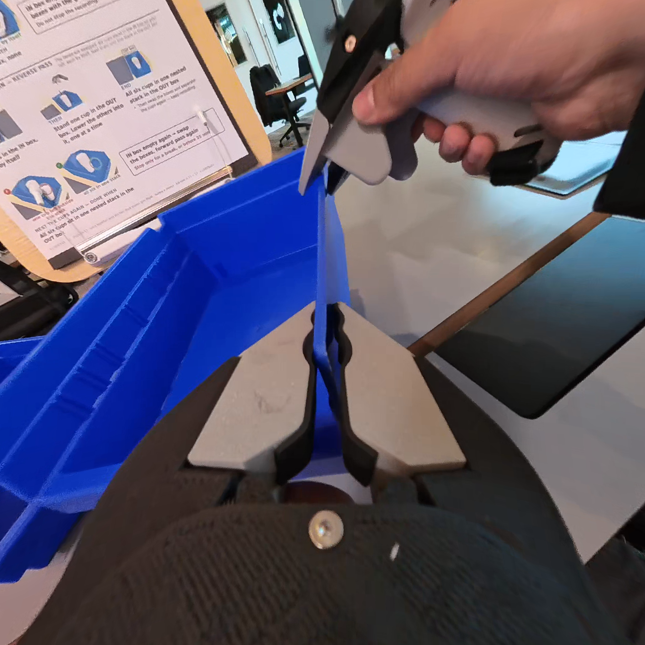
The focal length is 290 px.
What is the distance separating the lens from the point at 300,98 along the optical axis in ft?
14.762

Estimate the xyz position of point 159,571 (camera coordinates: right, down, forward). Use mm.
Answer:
(-25, 39, 44)

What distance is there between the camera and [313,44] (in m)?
0.668

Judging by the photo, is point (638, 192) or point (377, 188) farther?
point (377, 188)

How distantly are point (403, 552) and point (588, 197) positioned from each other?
1.537 ft

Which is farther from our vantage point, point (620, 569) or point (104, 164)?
point (104, 164)

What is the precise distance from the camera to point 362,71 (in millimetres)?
157

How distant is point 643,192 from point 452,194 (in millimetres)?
393

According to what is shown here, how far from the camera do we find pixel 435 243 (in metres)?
0.388

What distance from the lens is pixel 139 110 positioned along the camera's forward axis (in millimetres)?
350

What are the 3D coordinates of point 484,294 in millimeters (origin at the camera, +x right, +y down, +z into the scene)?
(172, -29, 301)

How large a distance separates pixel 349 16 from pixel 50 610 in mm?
222

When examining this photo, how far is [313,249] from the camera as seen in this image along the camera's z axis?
353 mm

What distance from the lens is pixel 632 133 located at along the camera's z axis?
105 millimetres

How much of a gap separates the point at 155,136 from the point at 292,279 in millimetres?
248

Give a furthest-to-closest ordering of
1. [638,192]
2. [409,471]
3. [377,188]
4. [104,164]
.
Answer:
[377,188]
[104,164]
[638,192]
[409,471]

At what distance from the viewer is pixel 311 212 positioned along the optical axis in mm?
338

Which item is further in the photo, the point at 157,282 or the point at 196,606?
the point at 157,282

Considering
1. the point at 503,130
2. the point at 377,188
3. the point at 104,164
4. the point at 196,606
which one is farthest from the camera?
the point at 377,188

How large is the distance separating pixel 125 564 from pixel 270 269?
332 mm

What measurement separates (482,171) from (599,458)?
0.195 meters

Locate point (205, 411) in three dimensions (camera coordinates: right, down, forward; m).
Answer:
(-0.031, 0.024, 0.076)

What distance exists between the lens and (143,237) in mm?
308
